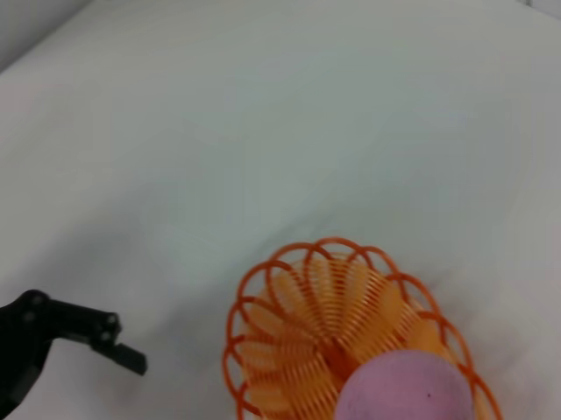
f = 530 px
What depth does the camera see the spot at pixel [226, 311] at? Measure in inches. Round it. I'd say 14 in.
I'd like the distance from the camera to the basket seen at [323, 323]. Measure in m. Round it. I'd estimate 0.33 m.
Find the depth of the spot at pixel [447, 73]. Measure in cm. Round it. 41 cm.
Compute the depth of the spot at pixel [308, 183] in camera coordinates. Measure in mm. Depth: 399 mm.
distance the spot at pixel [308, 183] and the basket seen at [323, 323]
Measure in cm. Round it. Roughly 11 cm.
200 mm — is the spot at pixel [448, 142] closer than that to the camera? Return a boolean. false
